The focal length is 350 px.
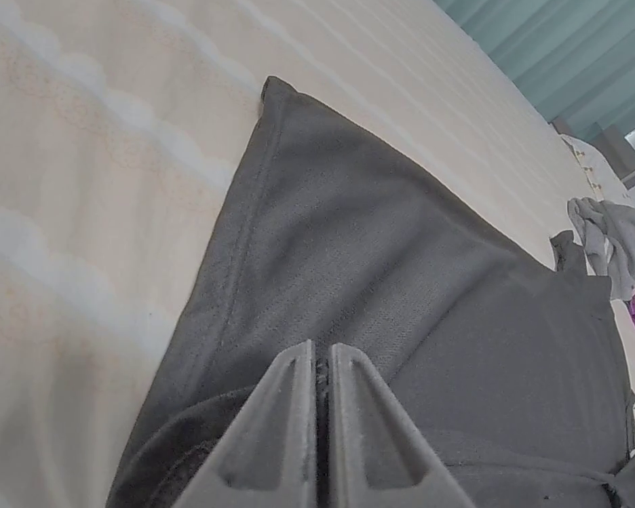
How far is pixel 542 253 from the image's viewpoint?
392 millimetres

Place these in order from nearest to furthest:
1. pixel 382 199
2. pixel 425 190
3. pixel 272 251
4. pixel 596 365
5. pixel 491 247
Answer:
pixel 272 251 → pixel 382 199 → pixel 425 190 → pixel 491 247 → pixel 596 365

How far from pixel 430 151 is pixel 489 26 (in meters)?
1.418

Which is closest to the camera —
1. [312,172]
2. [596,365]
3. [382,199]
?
[312,172]

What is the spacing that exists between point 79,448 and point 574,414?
353 millimetres

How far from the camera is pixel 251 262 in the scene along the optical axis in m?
0.148

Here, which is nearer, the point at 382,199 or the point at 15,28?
the point at 15,28

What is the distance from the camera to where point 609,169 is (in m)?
1.105

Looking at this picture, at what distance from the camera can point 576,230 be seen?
590mm

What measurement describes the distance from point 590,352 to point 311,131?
39.9 centimetres

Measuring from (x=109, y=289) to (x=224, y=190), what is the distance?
0.068 meters

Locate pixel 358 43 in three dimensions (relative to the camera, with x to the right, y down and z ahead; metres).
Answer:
(0.044, -0.220, 0.327)

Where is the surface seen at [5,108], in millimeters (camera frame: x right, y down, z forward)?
(-123, -49, 101)

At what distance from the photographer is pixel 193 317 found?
0.416ft

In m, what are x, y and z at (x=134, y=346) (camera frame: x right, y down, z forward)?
(-0.060, 0.033, 0.111)

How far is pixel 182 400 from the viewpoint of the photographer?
4.41 inches

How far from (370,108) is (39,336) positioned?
0.268 metres

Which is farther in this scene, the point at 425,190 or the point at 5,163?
the point at 425,190

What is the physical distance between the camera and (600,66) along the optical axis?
4.019ft

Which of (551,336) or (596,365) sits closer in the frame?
(551,336)

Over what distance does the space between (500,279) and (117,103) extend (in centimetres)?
29.0

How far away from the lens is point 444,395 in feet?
0.604

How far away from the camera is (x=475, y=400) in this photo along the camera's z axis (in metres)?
0.197
